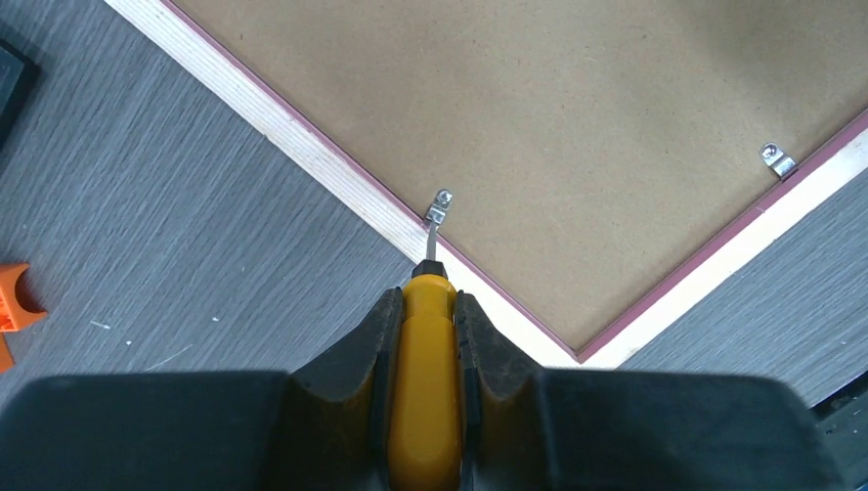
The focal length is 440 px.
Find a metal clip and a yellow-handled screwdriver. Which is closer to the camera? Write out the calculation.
Metal clip: pixel (779, 161), depth ≈ 19.6 cm
Yellow-handled screwdriver: pixel (423, 449), depth ≈ 7.9 cm
Compare the depths: 7.9 < 19.6
Answer: yellow-handled screwdriver
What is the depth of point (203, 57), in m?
0.182
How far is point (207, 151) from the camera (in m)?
0.214
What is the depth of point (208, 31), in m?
0.188
